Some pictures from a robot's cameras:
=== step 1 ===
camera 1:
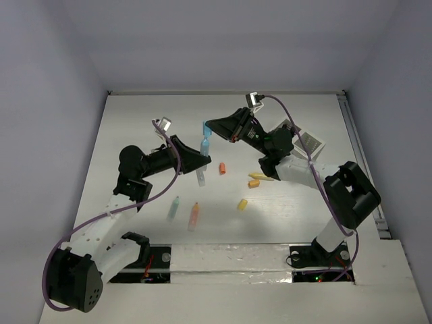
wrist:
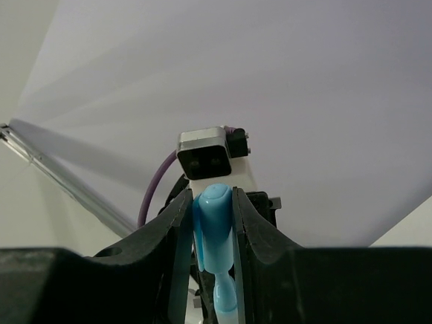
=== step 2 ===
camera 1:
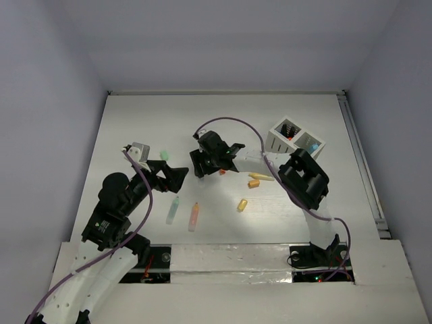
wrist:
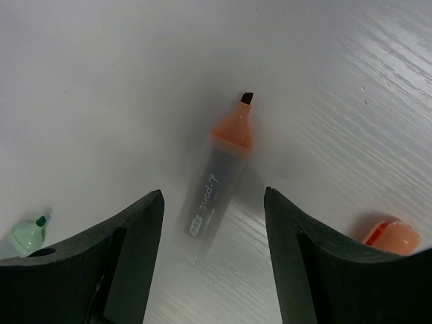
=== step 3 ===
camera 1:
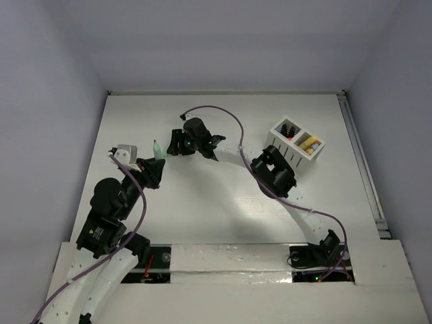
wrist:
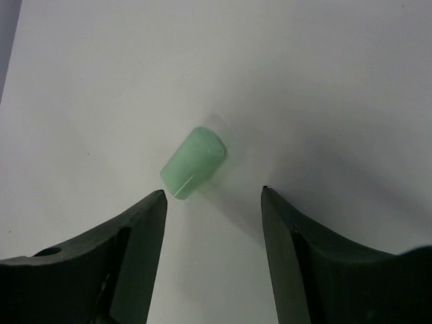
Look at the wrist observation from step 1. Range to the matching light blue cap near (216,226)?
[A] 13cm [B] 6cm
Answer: [A] 13cm
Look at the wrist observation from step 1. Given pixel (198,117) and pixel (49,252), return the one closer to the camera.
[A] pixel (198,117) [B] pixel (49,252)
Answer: [B] pixel (49,252)
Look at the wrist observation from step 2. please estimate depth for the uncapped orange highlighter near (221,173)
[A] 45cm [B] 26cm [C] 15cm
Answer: [C] 15cm
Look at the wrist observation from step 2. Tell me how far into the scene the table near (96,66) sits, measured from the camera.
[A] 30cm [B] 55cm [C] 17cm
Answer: [C] 17cm
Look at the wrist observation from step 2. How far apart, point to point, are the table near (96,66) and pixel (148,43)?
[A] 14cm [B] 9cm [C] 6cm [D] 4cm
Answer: [D] 4cm
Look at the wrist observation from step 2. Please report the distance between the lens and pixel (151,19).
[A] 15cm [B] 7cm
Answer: [A] 15cm
